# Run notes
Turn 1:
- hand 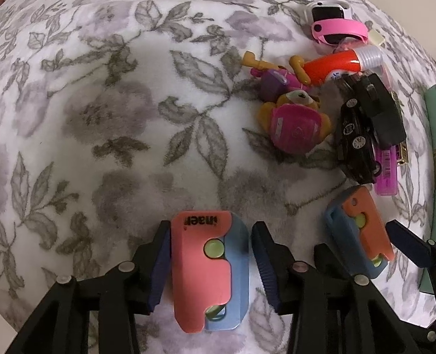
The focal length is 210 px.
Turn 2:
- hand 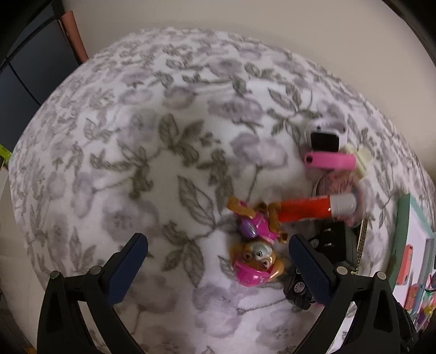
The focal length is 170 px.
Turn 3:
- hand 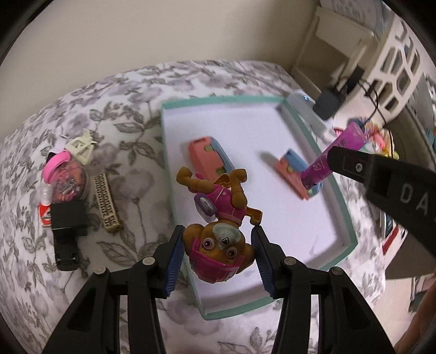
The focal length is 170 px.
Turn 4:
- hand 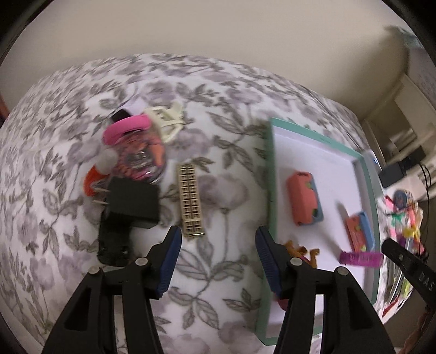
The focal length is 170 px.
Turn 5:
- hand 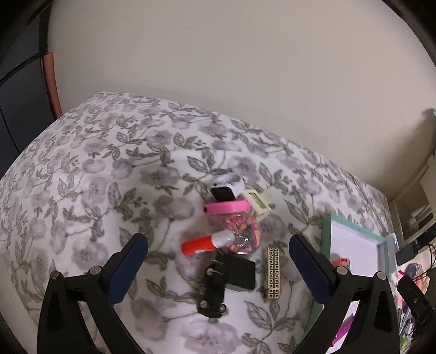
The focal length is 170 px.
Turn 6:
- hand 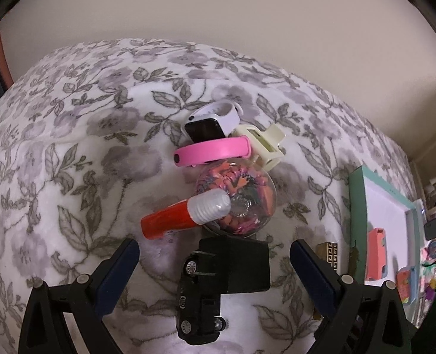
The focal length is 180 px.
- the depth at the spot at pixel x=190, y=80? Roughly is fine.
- about 10 inches
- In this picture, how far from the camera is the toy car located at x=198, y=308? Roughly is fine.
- about 4 inches
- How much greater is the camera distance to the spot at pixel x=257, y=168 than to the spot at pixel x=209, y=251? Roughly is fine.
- about 2 inches
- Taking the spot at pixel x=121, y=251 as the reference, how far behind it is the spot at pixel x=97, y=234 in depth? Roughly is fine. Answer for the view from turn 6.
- about 2 inches
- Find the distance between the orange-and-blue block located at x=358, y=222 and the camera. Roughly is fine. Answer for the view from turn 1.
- about 5 inches
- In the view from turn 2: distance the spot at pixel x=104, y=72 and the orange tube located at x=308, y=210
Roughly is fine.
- about 18 inches
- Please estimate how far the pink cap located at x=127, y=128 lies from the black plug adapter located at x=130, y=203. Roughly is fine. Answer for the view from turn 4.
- about 3 inches
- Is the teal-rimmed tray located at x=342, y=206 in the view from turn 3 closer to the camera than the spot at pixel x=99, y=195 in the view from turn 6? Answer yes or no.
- no
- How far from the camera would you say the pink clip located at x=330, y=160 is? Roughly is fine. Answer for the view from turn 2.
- about 5 inches
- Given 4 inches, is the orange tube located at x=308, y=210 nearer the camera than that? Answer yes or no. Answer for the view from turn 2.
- no
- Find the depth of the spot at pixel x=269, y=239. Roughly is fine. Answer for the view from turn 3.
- about 7 inches
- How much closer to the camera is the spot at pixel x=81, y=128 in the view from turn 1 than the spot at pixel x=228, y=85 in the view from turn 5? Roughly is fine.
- 11 inches
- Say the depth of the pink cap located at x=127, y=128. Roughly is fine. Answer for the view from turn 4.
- about 6 inches
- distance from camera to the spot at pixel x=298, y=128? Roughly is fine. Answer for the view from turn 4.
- about 9 inches
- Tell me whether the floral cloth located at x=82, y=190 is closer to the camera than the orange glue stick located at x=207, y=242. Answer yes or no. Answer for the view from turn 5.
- no
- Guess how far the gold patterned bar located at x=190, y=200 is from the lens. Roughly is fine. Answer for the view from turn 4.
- about 7 inches
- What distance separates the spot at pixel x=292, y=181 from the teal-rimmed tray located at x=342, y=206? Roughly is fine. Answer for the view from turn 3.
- about 4 inches
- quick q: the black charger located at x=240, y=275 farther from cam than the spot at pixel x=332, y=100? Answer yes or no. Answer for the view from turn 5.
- no
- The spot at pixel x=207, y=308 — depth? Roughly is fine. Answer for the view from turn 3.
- about 6 inches
